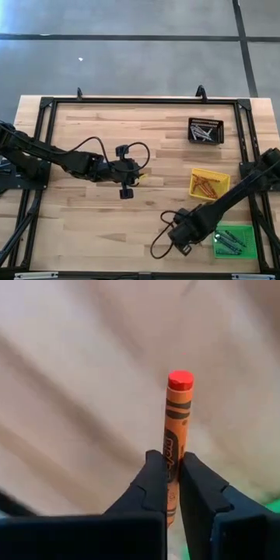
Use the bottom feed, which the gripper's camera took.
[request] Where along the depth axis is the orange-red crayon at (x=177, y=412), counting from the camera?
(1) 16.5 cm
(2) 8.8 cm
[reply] (2) 8.8 cm
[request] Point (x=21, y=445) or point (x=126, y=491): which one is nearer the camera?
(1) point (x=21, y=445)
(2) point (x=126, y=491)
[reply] (2) point (x=126, y=491)
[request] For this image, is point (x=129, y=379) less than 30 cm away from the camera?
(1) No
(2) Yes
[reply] (2) Yes
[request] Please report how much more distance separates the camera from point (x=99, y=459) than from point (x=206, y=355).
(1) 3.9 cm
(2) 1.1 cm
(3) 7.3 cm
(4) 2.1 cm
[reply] (1) 3.9 cm
